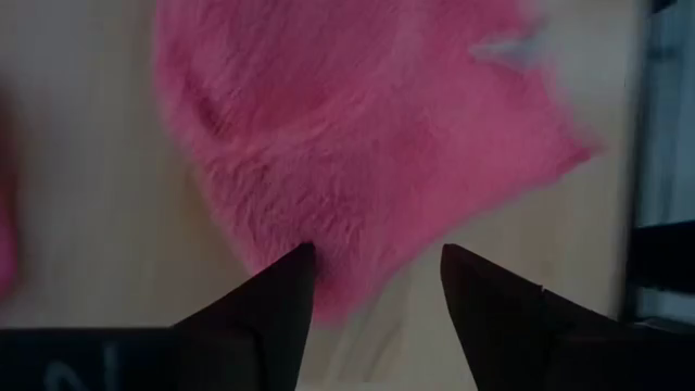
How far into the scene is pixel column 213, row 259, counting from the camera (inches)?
About 4.6 in
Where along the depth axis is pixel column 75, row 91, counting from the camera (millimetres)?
About 101 mm
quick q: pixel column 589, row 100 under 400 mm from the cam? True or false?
True
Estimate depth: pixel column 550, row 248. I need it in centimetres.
About 19.0 cm
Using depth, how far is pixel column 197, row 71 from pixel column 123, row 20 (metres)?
About 0.025 m
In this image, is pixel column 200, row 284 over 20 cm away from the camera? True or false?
False
